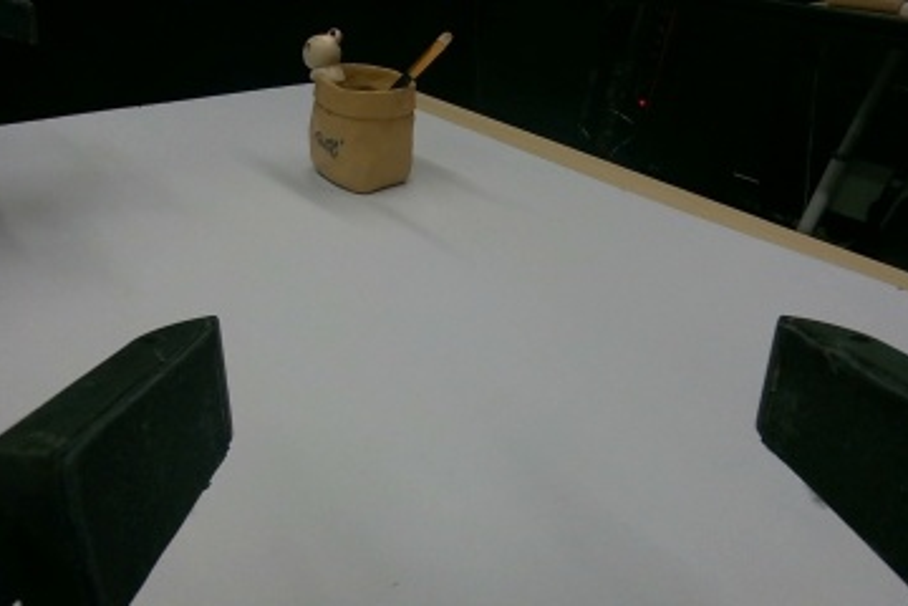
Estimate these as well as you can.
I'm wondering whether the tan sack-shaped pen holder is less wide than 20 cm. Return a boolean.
true
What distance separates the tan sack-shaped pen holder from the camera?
37.9 cm
